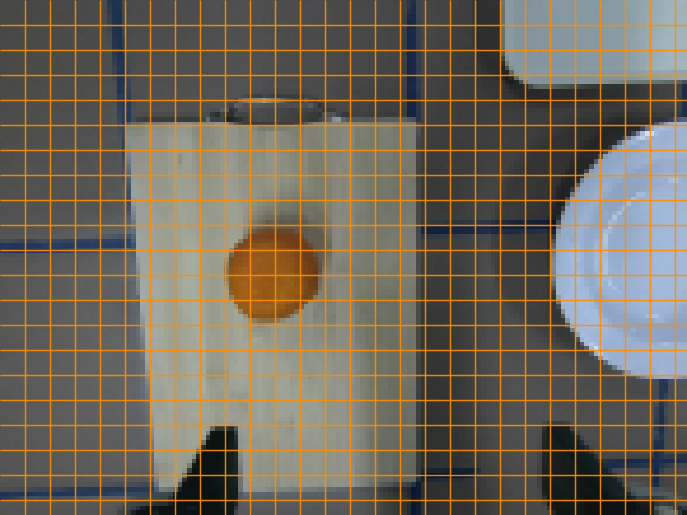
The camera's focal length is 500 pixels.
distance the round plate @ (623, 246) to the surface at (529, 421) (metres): 0.186
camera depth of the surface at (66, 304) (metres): 0.439
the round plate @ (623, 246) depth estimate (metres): 0.447
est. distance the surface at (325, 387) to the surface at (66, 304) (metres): 0.243
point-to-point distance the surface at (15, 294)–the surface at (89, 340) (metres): 0.075
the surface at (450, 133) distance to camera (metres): 0.427
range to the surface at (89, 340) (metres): 0.446
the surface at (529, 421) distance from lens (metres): 0.478
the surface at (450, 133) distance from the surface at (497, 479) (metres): 0.335
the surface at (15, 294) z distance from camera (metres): 0.436
